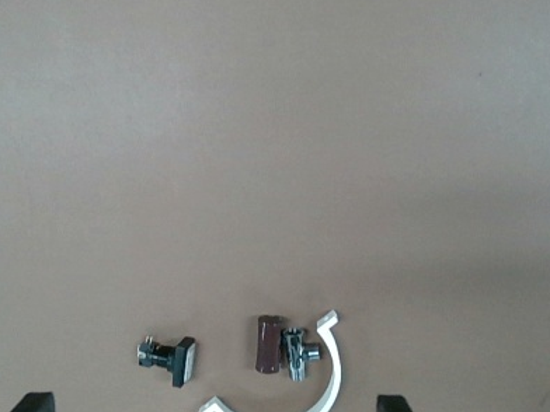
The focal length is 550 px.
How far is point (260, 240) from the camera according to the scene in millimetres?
616

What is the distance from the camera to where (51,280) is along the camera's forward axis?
0.621 m

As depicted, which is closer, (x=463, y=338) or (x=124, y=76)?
(x=124, y=76)

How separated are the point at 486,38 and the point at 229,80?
277 mm

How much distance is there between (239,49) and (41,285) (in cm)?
35.3

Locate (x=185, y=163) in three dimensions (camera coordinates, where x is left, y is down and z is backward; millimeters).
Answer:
(100, -47, -605)

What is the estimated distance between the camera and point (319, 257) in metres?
0.619

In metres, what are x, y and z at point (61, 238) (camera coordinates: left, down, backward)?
(0.247, 0.038, -0.615)

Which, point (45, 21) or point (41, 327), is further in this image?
point (41, 327)

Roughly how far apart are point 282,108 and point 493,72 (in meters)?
0.228

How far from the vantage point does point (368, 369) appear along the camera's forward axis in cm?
63.5

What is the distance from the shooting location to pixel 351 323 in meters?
0.628

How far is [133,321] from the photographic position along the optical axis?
2.060 feet

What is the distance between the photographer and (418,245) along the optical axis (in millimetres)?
618

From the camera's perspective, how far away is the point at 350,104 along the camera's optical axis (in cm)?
59.8

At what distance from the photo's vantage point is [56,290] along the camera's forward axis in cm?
62.3

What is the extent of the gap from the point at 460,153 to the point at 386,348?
0.236m

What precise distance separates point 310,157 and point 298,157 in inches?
0.55

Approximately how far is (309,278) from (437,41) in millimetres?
292

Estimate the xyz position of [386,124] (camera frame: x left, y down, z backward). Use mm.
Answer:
(-121, -89, -601)
